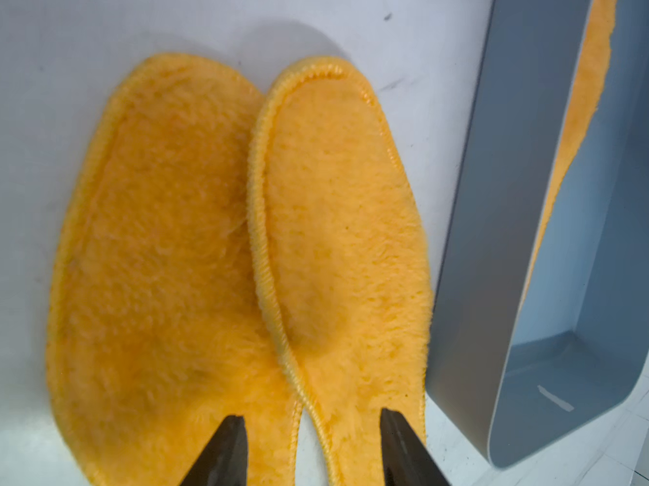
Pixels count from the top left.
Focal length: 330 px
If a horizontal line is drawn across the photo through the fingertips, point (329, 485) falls below it.
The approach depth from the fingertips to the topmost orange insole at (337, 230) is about 39 millimetres.
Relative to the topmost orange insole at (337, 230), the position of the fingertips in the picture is lower.
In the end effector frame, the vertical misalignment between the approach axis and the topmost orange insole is 40 millimetres up.
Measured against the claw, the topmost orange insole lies right.
